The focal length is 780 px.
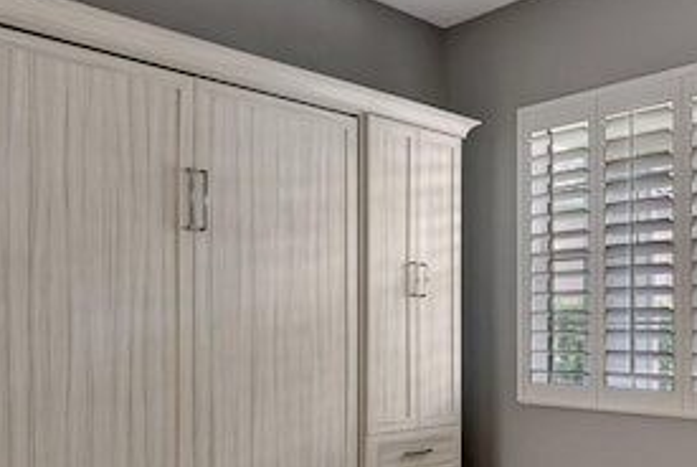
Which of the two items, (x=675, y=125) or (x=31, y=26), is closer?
(x=31, y=26)

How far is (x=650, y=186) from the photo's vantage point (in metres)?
3.34

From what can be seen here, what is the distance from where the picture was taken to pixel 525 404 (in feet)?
12.5

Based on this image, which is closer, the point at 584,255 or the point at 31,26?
the point at 31,26

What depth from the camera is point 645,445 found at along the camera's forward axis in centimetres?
327

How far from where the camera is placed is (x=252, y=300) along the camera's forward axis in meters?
3.03

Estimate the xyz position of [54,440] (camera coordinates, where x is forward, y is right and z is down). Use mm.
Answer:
(2524, -917, 661)

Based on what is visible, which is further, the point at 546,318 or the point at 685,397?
the point at 546,318

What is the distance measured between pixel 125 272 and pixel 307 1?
182cm

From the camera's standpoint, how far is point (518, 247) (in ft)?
12.9

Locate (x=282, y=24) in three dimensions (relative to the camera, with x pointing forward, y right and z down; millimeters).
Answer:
(3829, -285, -955)

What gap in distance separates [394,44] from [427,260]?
1297 mm

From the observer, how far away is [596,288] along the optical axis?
11.5 ft

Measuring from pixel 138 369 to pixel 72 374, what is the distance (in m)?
0.21

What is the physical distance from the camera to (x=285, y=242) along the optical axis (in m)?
3.15

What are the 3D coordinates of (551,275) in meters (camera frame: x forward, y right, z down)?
(3.74, 1.00, 0.21)

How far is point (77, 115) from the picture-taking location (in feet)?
8.82

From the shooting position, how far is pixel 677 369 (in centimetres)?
312

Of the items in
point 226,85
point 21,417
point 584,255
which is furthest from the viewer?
point 584,255

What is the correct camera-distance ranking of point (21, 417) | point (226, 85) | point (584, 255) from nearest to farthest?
point (21, 417)
point (226, 85)
point (584, 255)

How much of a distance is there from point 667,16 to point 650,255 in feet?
3.44

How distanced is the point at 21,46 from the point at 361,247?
4.79ft

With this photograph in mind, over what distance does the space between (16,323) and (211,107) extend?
1018mm
